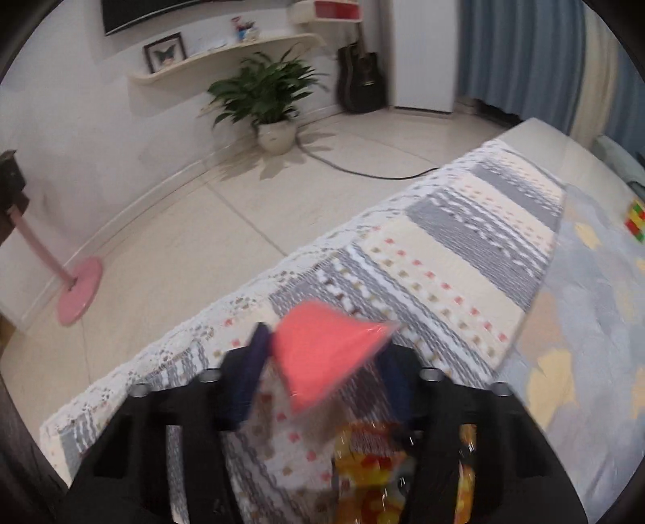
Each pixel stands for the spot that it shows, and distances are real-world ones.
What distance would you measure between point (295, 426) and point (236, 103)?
1.194 m

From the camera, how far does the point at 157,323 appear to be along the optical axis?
2.104 feet

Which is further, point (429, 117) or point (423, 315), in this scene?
point (429, 117)

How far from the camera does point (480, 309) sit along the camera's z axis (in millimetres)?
140

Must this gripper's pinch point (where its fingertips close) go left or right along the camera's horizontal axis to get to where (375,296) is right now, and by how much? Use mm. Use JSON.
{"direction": "right", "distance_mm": 34}

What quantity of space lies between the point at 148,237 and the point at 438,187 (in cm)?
112.2

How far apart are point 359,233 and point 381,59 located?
1.813 meters

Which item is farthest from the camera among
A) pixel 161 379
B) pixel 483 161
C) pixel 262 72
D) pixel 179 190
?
pixel 179 190

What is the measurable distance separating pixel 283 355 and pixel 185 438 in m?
0.059

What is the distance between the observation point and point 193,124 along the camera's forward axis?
3.088 ft

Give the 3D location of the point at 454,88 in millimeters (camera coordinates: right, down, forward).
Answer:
(905, -1228, 1201)

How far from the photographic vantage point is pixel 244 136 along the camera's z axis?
45.90 inches

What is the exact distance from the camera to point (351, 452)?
9.2 centimetres

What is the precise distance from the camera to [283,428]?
0.109m

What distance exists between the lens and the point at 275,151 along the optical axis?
1111mm

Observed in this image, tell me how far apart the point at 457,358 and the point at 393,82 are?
5.833ft

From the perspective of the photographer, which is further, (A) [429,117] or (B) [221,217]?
(A) [429,117]

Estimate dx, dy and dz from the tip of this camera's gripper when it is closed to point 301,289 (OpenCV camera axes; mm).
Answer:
(-14, -20, 34)

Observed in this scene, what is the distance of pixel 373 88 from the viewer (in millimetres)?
1359

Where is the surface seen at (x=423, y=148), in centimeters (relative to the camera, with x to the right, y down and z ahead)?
(52.0, -61.5, 110.5)

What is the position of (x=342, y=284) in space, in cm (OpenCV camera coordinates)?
(1.3, 1.2, 16.4)

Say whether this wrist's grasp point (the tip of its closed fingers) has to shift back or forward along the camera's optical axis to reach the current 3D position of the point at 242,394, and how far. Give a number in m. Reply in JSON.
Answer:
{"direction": "back", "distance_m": 0.059}

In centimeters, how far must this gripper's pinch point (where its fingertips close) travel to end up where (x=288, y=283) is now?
5.1

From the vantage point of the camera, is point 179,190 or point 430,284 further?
point 179,190

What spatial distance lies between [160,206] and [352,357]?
129.8cm

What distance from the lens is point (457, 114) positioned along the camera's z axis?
4.861 feet

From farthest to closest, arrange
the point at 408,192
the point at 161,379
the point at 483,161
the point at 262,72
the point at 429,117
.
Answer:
the point at 429,117, the point at 262,72, the point at 483,161, the point at 408,192, the point at 161,379
